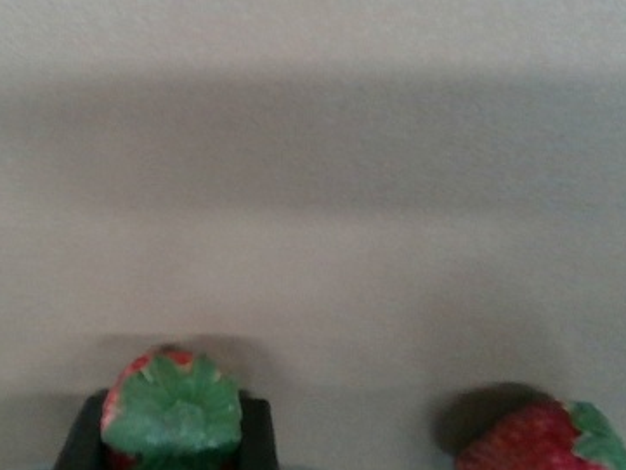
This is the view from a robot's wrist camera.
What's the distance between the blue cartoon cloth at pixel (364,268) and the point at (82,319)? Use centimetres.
This photo doesn't show any blue cartoon cloth.
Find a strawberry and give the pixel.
(170,429)
